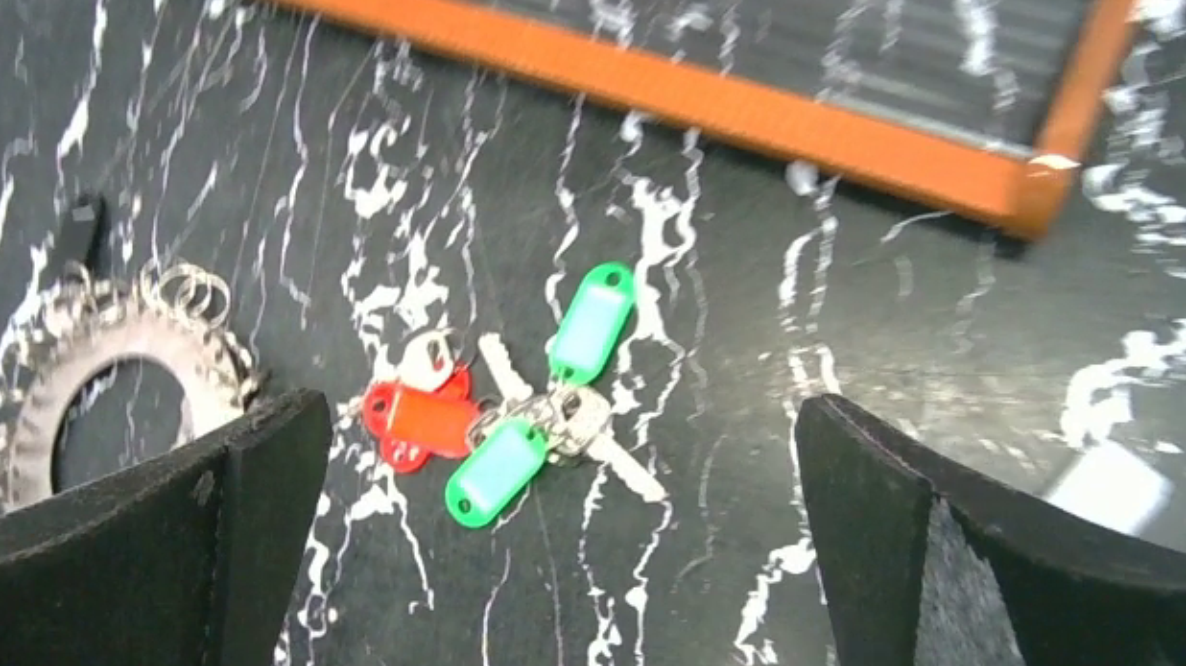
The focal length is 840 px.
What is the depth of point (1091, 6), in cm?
28.4
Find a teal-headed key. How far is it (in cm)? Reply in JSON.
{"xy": [605, 298], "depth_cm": 31.3}
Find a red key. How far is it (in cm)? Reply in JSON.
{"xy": [413, 417], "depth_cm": 32.0}
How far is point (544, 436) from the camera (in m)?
0.30
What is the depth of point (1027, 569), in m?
0.07
